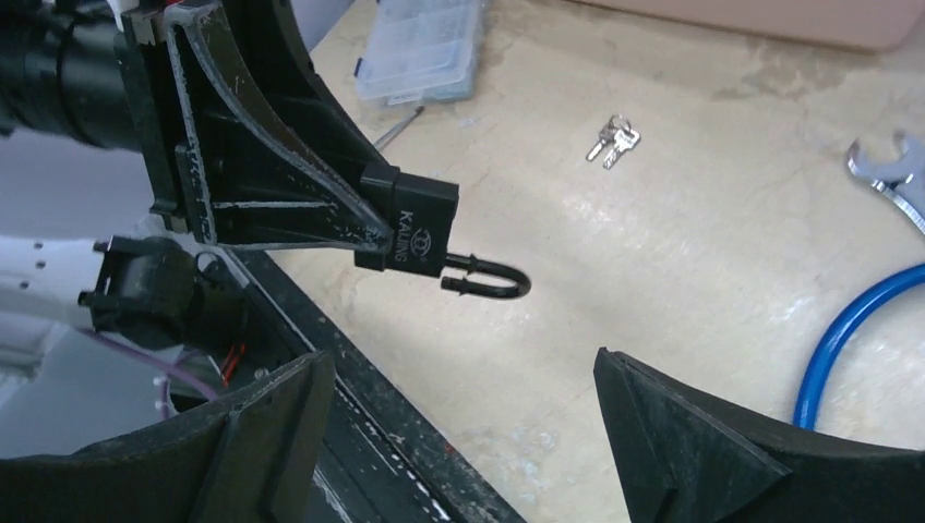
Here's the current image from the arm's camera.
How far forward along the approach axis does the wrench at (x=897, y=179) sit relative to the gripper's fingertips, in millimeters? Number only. 179
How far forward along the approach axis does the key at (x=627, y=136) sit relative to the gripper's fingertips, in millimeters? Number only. 290
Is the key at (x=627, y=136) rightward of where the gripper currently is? Yep.
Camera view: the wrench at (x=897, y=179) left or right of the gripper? right
